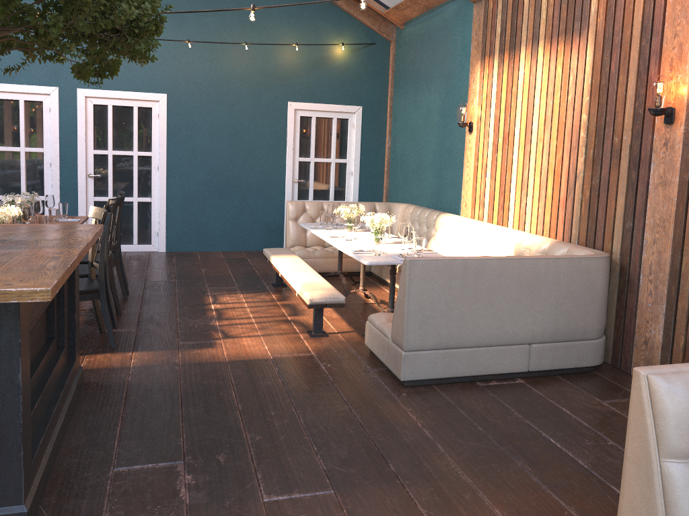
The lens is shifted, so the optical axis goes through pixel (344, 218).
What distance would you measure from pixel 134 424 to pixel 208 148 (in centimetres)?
568

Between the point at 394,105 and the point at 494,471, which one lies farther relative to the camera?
the point at 394,105

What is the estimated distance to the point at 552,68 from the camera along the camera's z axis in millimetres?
5196

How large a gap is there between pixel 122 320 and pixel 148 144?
377 cm

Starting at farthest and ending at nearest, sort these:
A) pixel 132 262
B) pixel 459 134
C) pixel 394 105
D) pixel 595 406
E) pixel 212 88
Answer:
pixel 394 105 → pixel 212 88 → pixel 132 262 → pixel 459 134 → pixel 595 406

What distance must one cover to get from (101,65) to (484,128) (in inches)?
158

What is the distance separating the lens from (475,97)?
652 centimetres

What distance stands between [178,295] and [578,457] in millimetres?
4154

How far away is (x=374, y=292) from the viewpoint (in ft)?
21.3

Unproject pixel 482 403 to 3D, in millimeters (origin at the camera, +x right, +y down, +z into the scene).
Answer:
(859, 1154, 3697)

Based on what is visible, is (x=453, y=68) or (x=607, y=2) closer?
(x=607, y=2)

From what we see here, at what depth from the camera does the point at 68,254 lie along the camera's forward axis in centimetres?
273

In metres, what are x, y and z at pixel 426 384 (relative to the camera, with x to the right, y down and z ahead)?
(0.55, 1.11, 3.94)

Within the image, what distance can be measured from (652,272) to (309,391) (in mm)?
2484

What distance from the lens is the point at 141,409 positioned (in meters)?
3.42

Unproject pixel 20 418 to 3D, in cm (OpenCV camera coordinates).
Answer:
(-123, 76, 225)

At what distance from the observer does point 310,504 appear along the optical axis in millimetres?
2567

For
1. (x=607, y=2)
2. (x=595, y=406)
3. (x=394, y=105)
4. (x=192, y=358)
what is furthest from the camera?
(x=394, y=105)

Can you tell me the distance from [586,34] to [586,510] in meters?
3.61

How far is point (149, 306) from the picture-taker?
18.3 ft

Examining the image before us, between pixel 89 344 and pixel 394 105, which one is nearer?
pixel 89 344

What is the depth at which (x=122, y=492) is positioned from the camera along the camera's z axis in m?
2.60

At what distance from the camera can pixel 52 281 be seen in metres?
2.22
